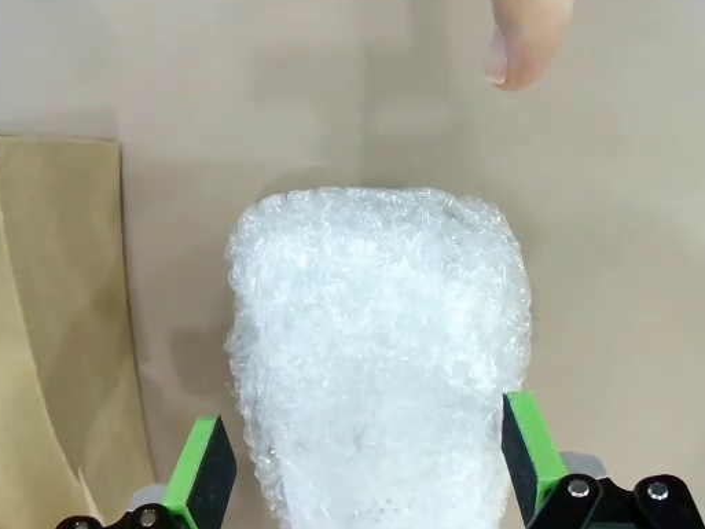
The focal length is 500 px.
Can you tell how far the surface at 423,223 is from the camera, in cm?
13 cm
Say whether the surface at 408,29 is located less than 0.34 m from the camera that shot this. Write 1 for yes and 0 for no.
1
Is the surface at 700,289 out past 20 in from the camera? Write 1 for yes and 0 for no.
0
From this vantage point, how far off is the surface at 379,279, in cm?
13 cm
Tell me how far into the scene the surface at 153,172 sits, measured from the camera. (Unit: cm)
19 cm
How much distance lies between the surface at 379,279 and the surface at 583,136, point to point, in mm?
125 mm
